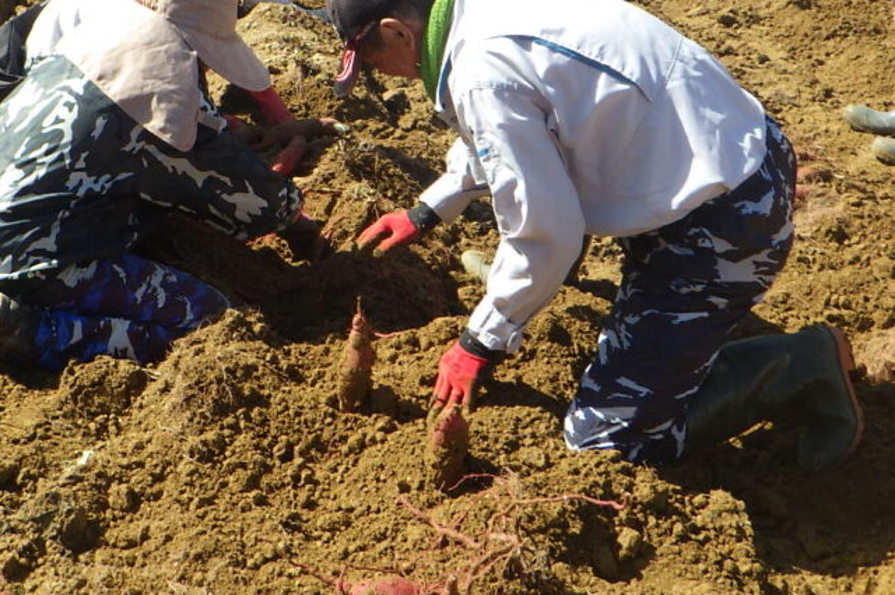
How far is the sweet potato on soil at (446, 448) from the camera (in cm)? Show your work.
Endpoints: (448, 406), (448, 490)
Physical size ≈ 21.7 cm
Size in pixels = 490 − 406 = 84 px
Focal length ≈ 1100 px
Depth = focal length × physical size ÷ size in pixels = 1100 × 21.7 ÷ 84 = 284.2 cm
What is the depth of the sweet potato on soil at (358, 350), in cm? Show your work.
Endpoints: (361, 302), (344, 412)
Physical size ≈ 31.7 cm
Size in pixels = √((361 − 344)² + (412 − 302)²) = 111 px
Depth = focal length × physical size ÷ size in pixels = 1100 × 31.7 ÷ 111 = 314.1 cm
